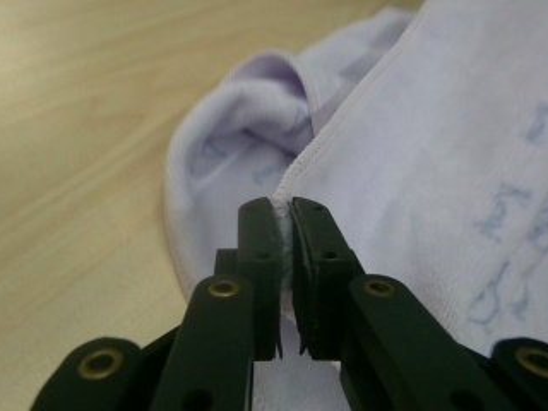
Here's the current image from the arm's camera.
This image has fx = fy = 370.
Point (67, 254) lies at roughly 5.0 inches from the camera.
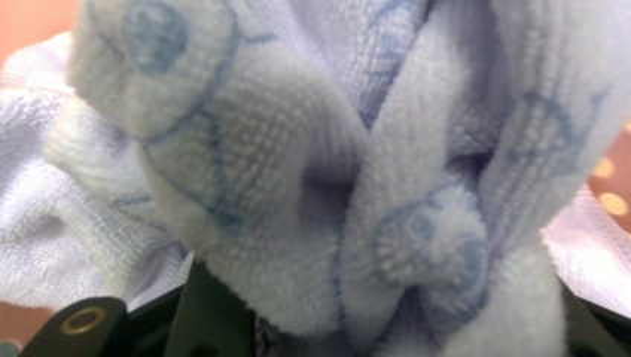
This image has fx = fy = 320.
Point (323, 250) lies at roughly 2.5 inches from the camera.
